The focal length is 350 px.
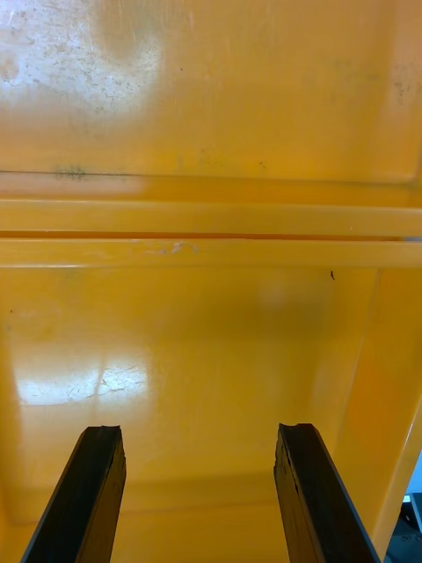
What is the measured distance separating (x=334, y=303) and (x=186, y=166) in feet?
0.49

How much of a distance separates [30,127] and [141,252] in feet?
0.35

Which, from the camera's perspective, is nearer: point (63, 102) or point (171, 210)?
point (171, 210)

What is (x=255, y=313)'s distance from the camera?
0.26 metres

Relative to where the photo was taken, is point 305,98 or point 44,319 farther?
point 44,319

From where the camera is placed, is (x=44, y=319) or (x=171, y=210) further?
(x=44, y=319)

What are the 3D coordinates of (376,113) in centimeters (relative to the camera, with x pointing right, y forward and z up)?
(11.0, 21.7, 10.1)

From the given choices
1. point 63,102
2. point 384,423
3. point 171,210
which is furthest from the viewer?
point 384,423

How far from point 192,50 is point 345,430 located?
12.53 inches

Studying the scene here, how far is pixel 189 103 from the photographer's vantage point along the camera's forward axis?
20.3 centimetres

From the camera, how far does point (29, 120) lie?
0.643 ft

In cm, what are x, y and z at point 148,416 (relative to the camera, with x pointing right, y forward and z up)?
(-4.5, 28.2, -11.8)

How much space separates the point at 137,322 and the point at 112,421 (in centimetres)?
9.5

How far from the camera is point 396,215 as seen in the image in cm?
17.3

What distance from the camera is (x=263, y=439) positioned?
307 mm

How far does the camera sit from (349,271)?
25.5 cm

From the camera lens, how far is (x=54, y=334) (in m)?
0.25

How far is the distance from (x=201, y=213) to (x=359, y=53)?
14.4cm

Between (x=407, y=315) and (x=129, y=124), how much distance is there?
0.22m

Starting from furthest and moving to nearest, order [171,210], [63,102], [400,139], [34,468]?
[34,468] → [400,139] → [63,102] → [171,210]

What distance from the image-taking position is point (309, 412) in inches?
11.87

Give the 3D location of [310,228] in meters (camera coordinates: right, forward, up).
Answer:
(0.054, 0.171, 0.022)

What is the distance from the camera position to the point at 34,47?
18.4 cm
